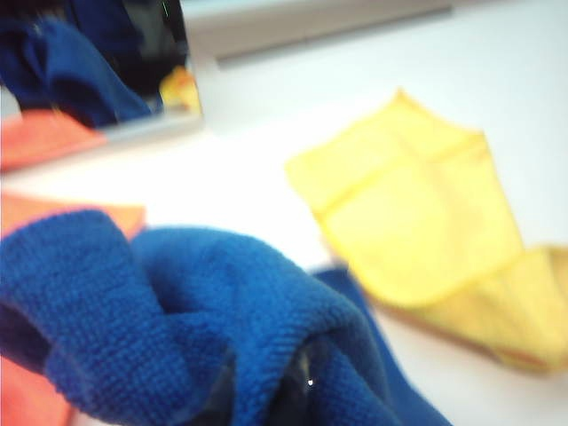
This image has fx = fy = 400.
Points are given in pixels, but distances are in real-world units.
Straight-line distance, the point at column 308, row 377 to the point at column 363, row 27: 54.1 centimeters.
Comparing how far the point at column 489, row 130 and the point at column 307, row 33 are from the camera, the farther is the point at column 307, row 33.
Of the two, the point at column 396, row 37 and the point at column 512, row 170, the farther is the point at column 396, row 37.
As for the point at column 363, row 27 and the point at column 308, row 377, the farther away is the point at column 363, row 27.
The camera sees the point at column 485, row 196 at a depth of 30.9 centimeters.
